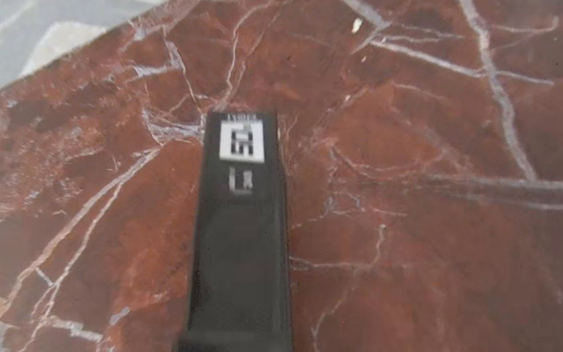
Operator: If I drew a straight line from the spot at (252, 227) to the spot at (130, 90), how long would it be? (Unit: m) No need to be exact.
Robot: 0.14 meters.
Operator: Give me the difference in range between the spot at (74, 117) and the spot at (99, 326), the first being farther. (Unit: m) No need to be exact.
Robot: 0.08 meters.
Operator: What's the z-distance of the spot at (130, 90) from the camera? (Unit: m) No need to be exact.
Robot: 0.23 meters.
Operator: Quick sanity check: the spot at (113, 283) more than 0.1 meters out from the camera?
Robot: Yes.
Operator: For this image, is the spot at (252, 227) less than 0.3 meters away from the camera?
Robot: Yes.
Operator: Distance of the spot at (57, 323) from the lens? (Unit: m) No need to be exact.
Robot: 0.15 meters.
